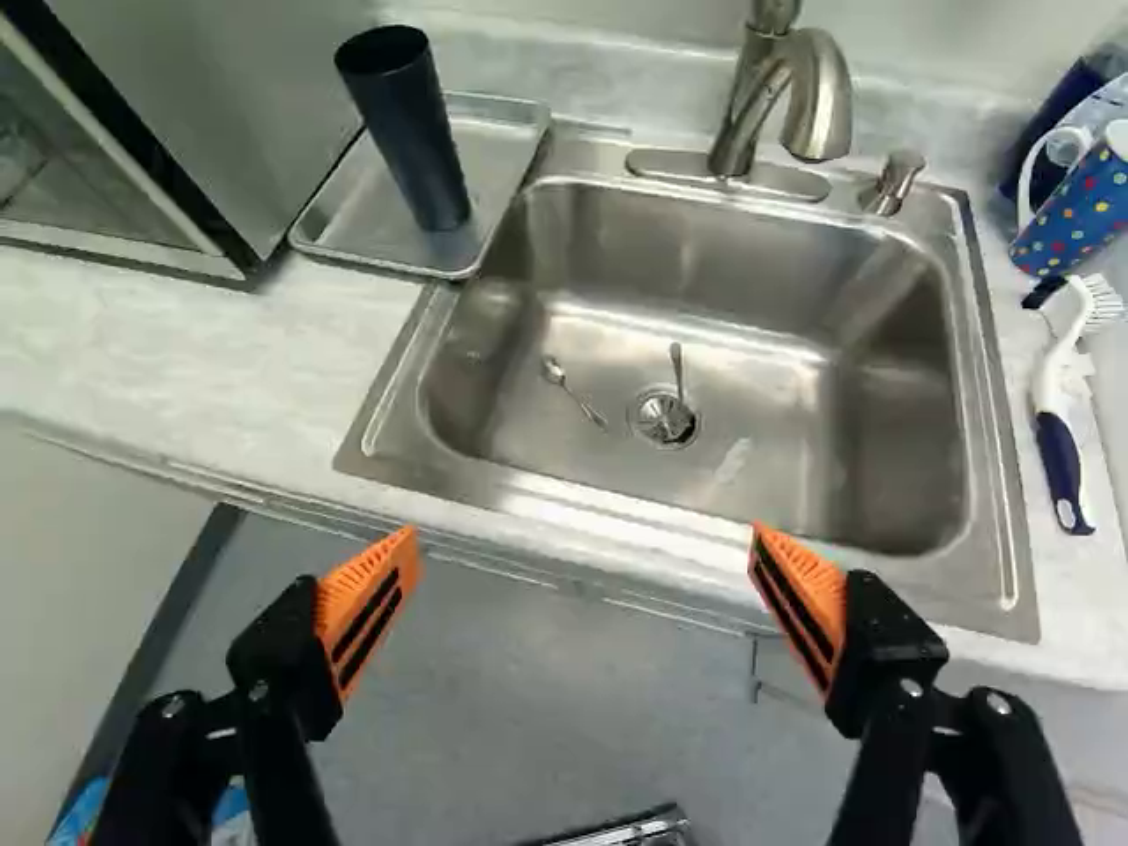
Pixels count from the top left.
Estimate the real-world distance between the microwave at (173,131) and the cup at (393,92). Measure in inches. 7.4in
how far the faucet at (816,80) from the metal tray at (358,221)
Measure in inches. 20.0in
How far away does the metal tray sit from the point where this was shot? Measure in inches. 20.9in
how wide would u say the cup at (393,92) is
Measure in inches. 3.0in
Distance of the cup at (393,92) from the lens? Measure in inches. 14.7in
